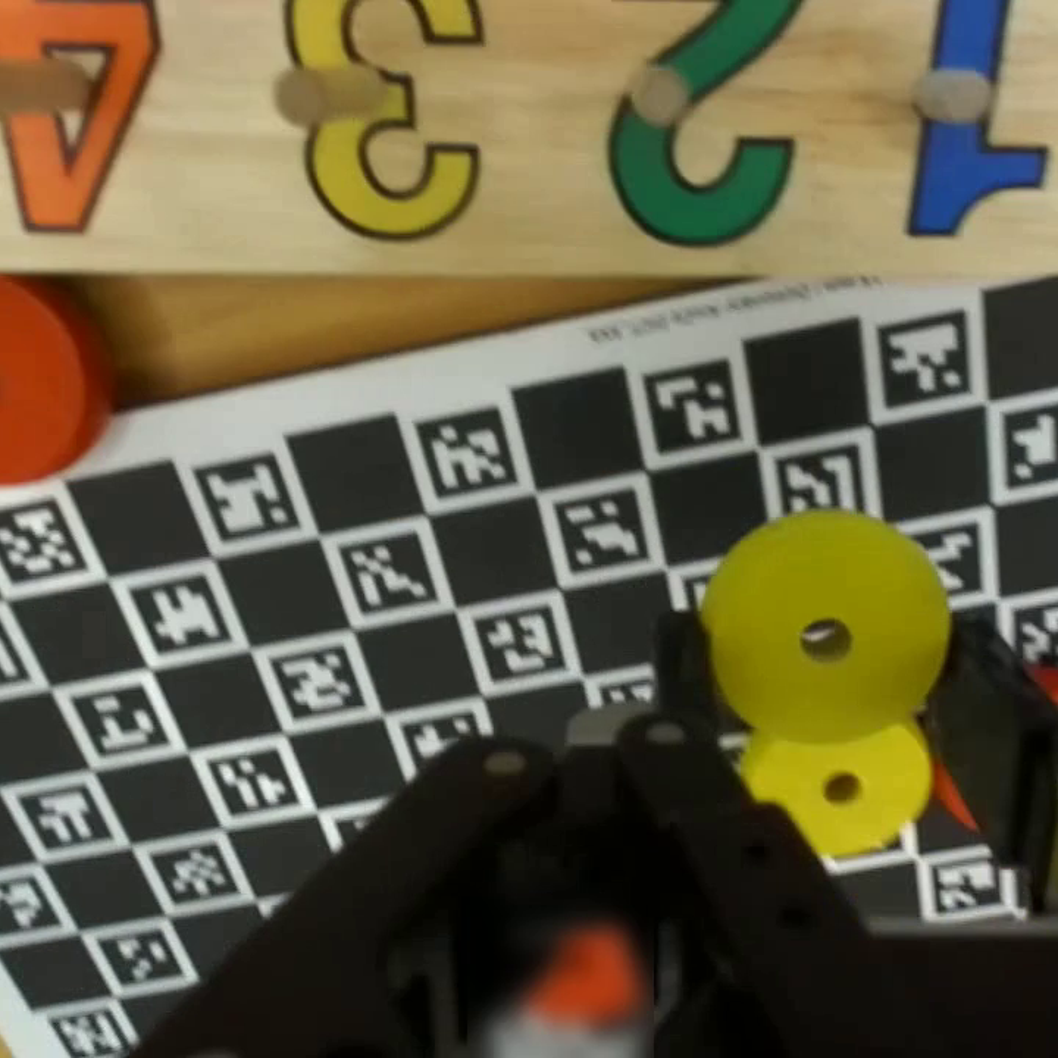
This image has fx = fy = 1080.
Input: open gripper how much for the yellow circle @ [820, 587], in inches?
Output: 1.4 in
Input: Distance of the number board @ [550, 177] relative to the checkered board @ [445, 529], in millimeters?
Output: 66 mm
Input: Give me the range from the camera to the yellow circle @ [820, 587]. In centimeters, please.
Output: 15.4 cm
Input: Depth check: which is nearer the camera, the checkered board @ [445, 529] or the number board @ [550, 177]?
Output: the number board
